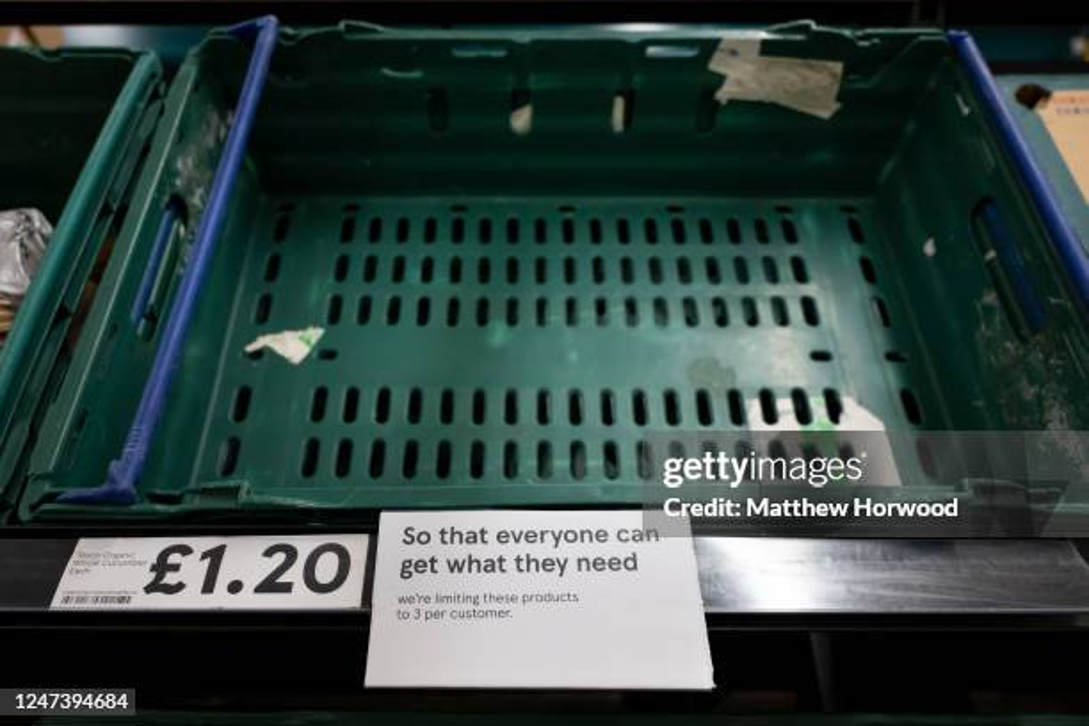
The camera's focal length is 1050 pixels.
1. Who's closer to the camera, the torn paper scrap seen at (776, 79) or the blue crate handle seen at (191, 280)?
The blue crate handle
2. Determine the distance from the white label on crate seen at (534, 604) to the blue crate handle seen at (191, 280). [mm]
250 mm
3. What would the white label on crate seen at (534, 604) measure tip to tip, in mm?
150 mm
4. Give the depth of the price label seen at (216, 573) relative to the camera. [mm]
489 mm
